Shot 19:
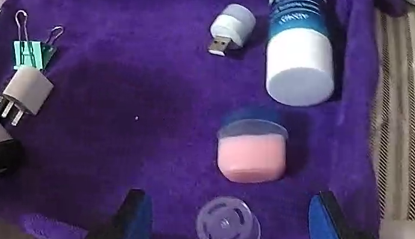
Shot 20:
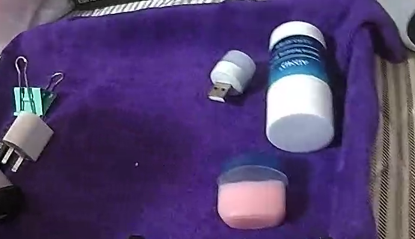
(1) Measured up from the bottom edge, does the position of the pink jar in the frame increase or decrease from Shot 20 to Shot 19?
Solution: increase
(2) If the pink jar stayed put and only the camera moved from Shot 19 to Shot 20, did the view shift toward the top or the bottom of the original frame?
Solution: the top
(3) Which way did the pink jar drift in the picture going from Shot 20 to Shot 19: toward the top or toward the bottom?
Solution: toward the top
